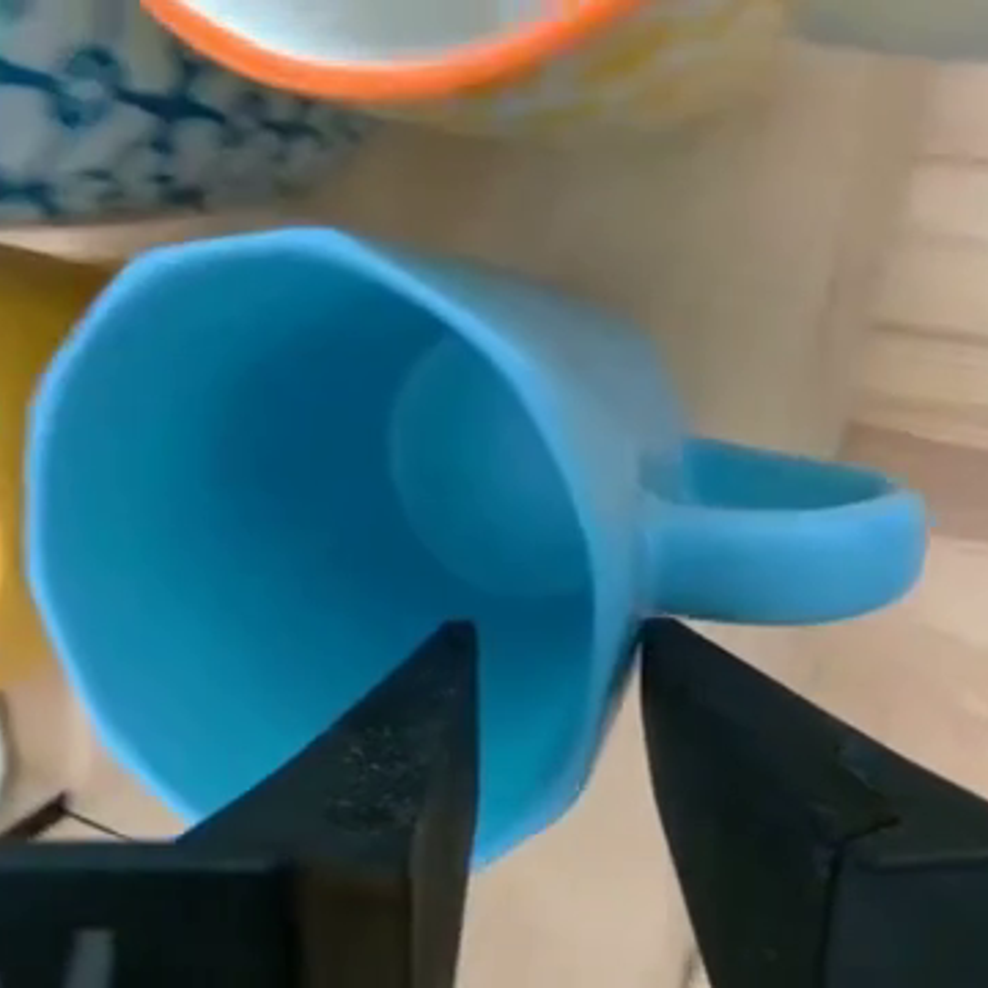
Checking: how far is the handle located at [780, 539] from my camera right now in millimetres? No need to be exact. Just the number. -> 110
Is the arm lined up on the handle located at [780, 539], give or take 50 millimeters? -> yep
